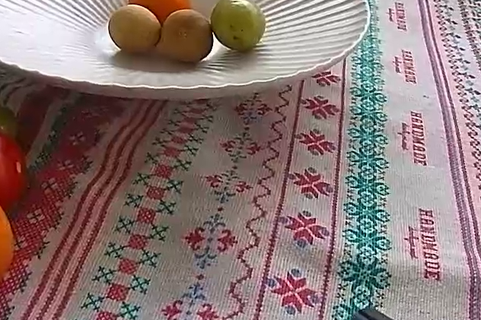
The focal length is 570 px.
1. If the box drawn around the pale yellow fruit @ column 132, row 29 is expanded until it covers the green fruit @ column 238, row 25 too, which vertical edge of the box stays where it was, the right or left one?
left
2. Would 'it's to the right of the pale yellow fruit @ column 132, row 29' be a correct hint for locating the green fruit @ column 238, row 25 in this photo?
yes
